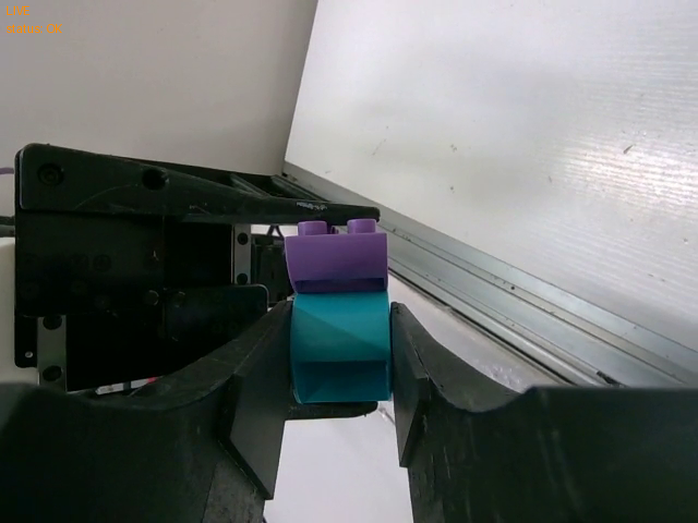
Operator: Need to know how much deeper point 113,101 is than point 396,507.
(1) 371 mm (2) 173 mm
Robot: (2)
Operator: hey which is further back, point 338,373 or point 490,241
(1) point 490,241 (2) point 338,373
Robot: (1)
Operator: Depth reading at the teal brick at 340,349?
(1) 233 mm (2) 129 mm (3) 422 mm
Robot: (2)
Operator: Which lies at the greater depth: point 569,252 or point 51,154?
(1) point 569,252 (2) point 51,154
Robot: (1)
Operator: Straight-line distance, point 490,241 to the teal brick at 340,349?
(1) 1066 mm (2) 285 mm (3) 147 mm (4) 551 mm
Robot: (2)
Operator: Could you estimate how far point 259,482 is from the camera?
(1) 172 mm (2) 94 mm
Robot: (2)
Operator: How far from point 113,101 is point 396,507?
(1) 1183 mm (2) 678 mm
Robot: (2)
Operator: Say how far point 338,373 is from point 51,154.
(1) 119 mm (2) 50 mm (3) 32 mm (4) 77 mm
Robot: (1)
